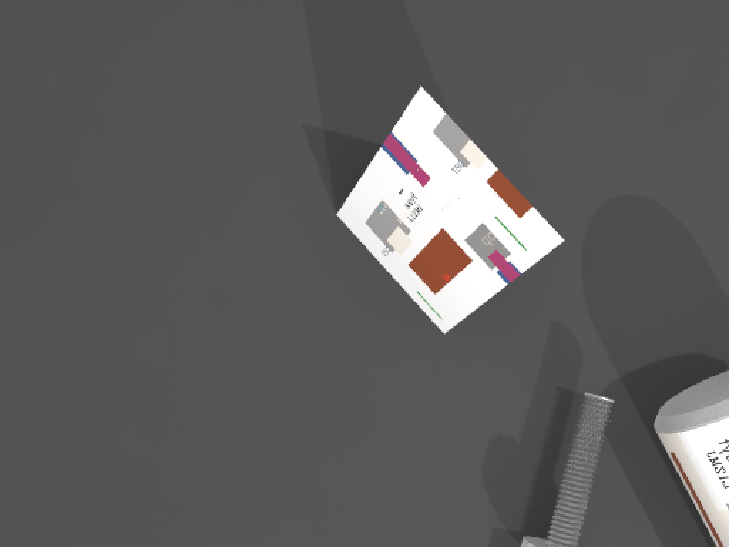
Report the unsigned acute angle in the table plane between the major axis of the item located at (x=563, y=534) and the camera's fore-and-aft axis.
Approximately 17°
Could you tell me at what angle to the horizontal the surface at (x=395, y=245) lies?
Approximately 64°
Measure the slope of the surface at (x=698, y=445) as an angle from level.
Approximately 53°
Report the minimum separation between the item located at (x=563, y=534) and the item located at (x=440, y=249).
Approximately 2.1 inches
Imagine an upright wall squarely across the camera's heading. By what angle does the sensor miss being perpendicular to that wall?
Approximately 6°
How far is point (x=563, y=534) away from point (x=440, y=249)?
Approximately 4.6 inches
